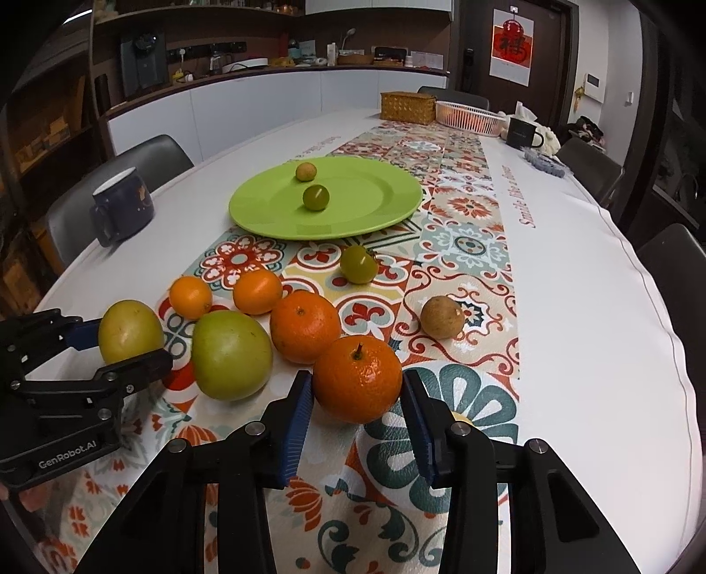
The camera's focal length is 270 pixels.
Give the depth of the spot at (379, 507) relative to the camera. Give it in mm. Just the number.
106
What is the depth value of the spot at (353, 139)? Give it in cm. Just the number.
52.6
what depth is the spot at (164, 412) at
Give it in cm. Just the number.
13.2
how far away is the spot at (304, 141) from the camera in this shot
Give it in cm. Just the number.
52.5
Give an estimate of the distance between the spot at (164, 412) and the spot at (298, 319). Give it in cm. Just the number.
11.1
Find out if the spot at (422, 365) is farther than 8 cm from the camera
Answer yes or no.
Yes.
